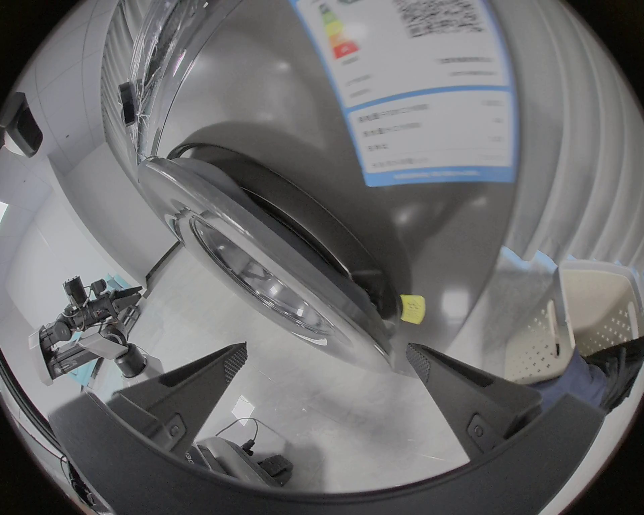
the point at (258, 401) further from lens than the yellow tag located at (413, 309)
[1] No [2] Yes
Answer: 2
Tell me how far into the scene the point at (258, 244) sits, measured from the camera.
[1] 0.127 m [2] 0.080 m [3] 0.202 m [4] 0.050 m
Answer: 2
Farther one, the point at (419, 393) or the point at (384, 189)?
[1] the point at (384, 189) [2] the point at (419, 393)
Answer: 2
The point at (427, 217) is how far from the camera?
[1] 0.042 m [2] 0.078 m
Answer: 2
